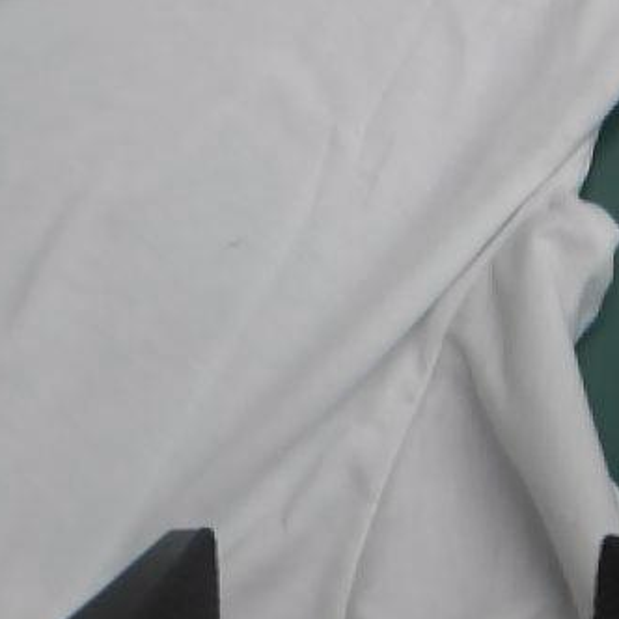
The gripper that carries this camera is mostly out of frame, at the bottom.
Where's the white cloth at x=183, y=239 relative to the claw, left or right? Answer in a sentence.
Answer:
Measured against the claw, the white cloth at x=183, y=239 lies left.
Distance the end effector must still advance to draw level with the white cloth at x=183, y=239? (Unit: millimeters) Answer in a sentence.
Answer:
The remaining forward travel before the fingers are even with the white cloth at x=183, y=239 is 201 millimeters.
